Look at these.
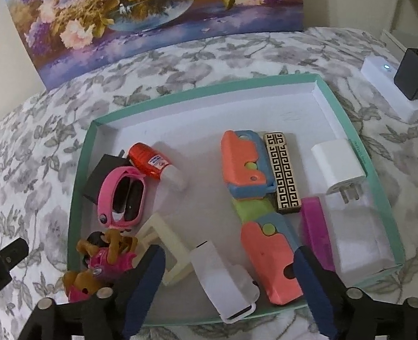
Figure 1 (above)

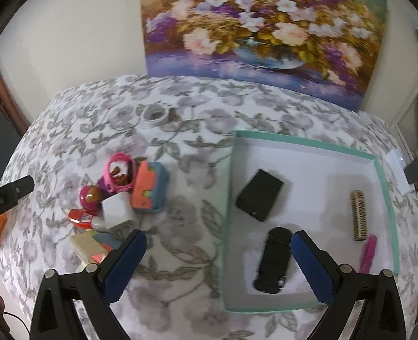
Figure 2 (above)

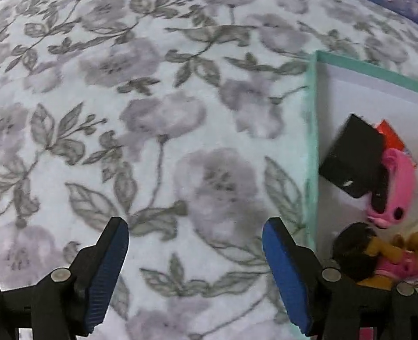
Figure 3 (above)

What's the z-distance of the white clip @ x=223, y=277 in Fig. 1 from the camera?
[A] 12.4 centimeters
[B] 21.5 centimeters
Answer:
A
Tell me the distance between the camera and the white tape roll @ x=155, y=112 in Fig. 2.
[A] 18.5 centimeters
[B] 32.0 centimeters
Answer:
B
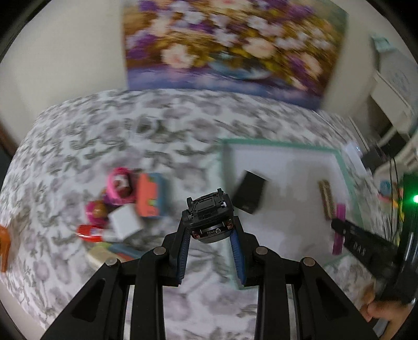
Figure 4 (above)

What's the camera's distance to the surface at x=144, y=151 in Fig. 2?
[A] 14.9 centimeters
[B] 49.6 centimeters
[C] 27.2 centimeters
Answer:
C
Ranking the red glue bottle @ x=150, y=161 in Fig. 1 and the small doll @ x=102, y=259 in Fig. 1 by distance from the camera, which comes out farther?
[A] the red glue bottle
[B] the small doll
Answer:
A
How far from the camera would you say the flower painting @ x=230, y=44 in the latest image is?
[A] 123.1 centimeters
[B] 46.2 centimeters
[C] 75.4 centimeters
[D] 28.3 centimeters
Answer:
D
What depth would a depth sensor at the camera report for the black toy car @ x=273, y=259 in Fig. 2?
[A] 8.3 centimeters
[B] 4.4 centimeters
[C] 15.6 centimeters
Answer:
C
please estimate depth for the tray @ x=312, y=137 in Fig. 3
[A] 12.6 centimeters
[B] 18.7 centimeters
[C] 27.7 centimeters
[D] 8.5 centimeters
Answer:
B
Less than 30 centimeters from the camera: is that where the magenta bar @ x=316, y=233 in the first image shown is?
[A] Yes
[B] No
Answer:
A
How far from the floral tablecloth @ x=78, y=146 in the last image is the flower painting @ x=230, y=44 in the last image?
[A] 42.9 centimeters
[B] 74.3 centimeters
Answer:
A
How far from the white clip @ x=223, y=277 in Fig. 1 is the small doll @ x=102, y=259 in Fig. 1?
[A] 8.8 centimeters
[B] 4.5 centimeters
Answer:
A
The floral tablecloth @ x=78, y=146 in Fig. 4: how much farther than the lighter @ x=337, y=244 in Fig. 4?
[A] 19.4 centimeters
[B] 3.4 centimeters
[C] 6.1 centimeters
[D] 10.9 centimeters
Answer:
D
